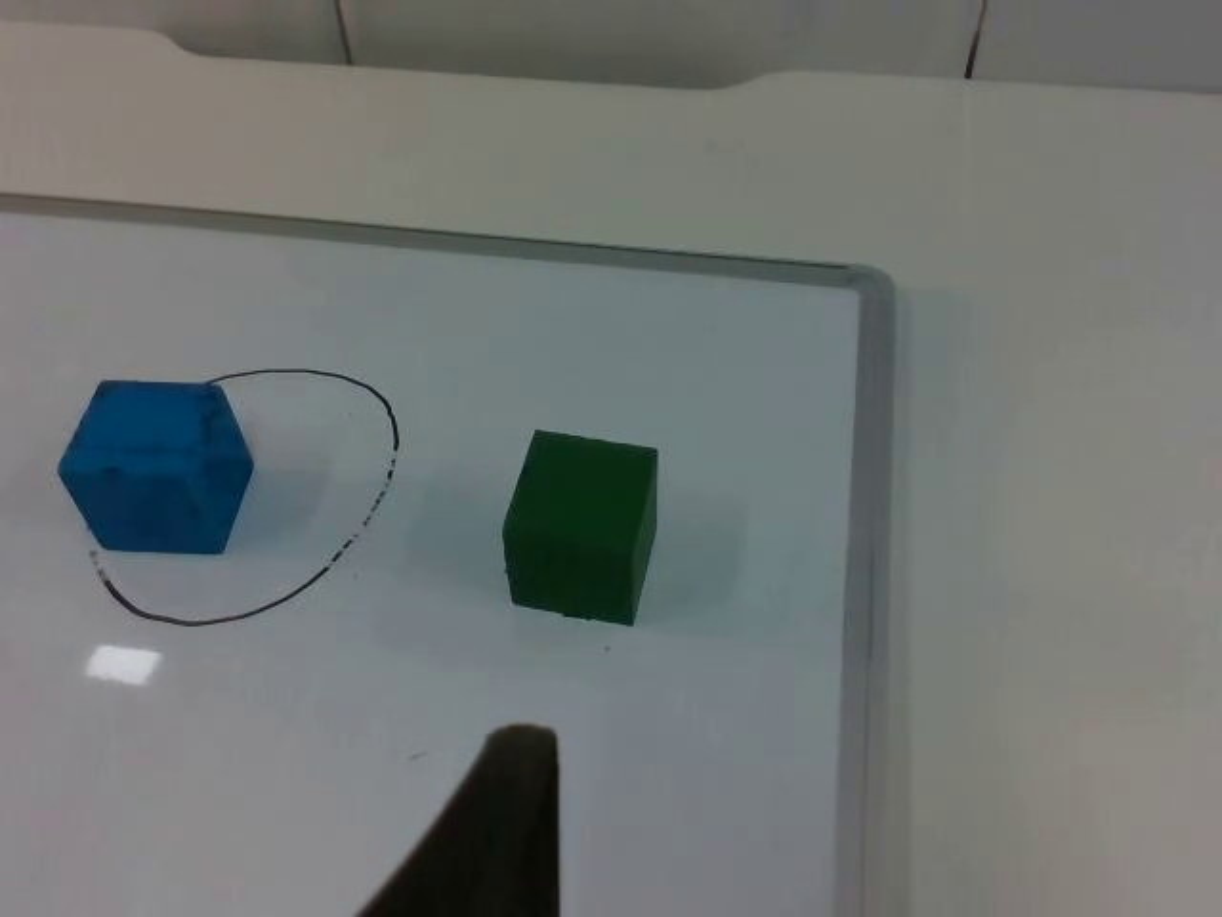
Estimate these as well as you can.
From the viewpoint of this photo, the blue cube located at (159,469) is 0.43 meters away.
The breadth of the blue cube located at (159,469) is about 0.08 meters.
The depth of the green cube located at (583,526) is 0.40 meters.
